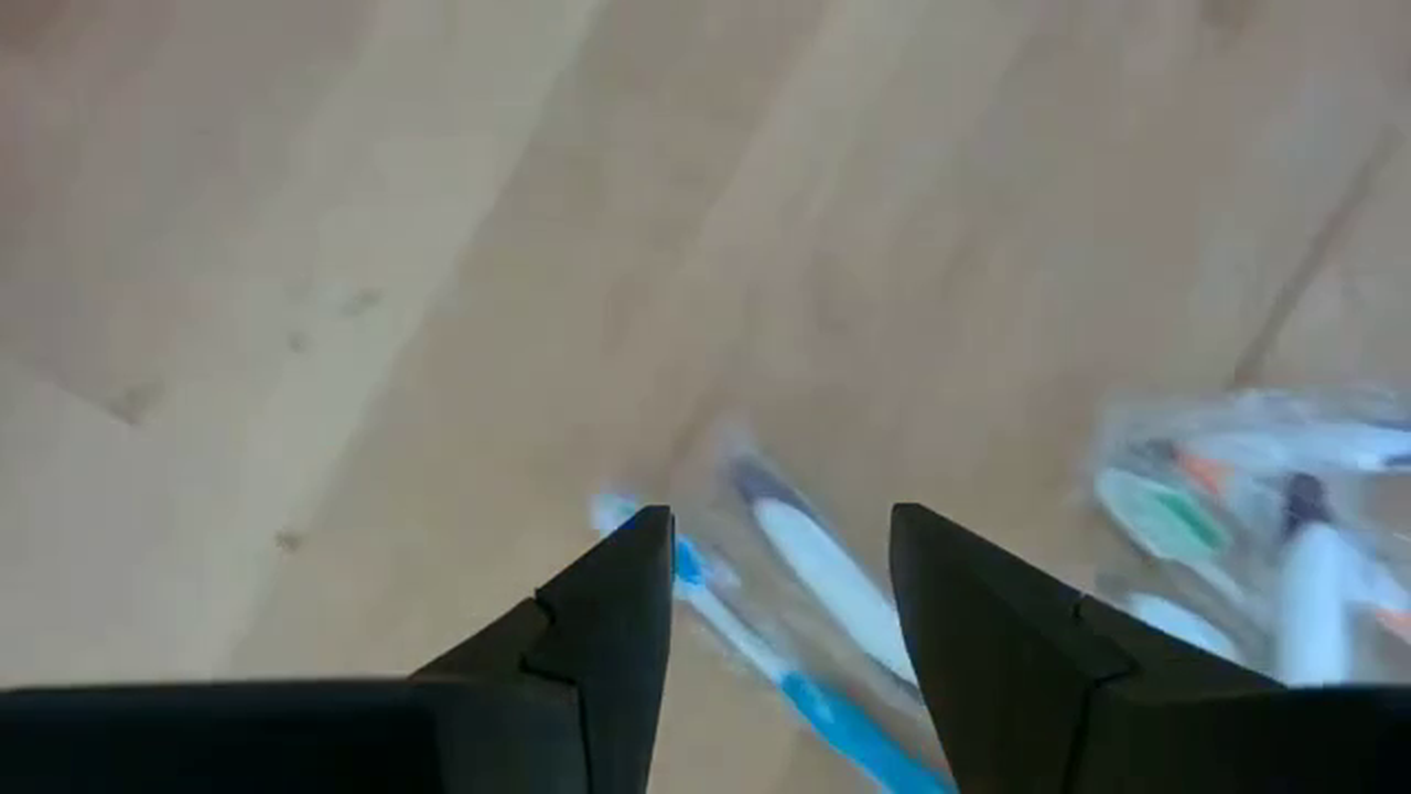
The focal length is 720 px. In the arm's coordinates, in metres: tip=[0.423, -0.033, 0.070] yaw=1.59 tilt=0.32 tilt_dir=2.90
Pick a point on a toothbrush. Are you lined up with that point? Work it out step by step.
Toothbrush: pixel (834, 717)
Spot straight below the gripper: (727, 469)
Error right in the picture ≈ 0.028 m
Error up in the picture ≈ -0.067 m
Picture right, in the arm's axes = (cos(yaw), sin(yaw)) = (cos(1.59), sin(1.59)) = (-0.019, 1.000)
Picture up, in the arm's axes = (-sin(yaw), cos(yaw)) = (-1.000, -0.019)
Move = error right · picture right + error up · picture up = 0.028 · (-0.019, 1.000) + (-0.067) · (-1.000, -0.019) = (0.066, 0.029) m
Goal = tip + move = (0.423, -0.033) + (0.066, 0.029) = (0.489, -0.004) m
Length of the move = √(0.066² + 0.029²) = 0.072 m
Lined up (within 0.02 m)? 0.072 ≥ 0.02, so no
